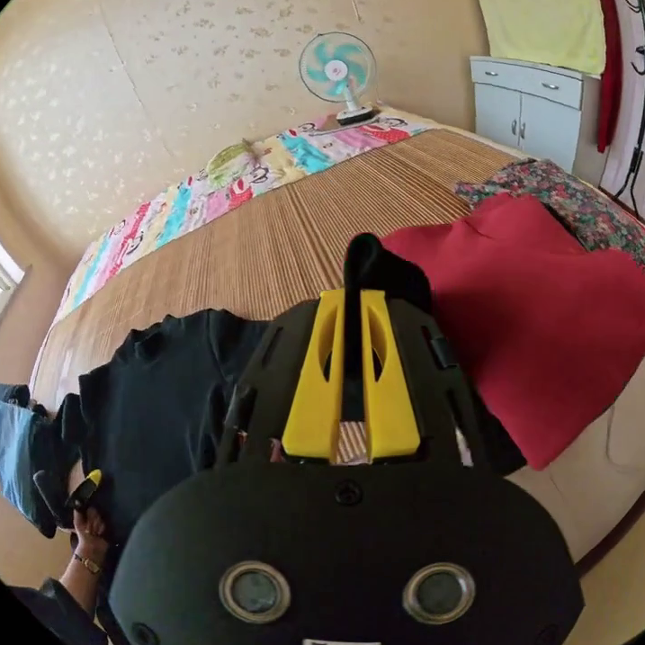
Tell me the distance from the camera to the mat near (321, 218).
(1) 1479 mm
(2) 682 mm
2
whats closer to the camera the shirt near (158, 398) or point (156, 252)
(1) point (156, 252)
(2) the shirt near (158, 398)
2
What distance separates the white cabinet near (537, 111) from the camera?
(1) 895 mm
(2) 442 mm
1
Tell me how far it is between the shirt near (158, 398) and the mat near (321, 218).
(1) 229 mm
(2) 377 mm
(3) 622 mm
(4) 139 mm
3
